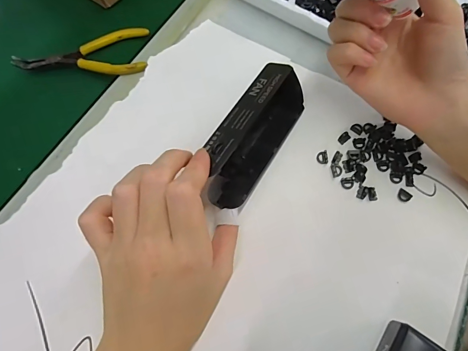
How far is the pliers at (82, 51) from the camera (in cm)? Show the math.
Edge pixels: (10, 58), (147, 36)
Physical span across the view ~ 12.9 cm
Span in pixels = sqrt((147 - 10)**2 + (58 - 36)**2) = 139 px
Focal length ~ 330 px
Depth = focal length * physical span / span in pixels = 330 * 12.9 / 139 = 30.6 cm
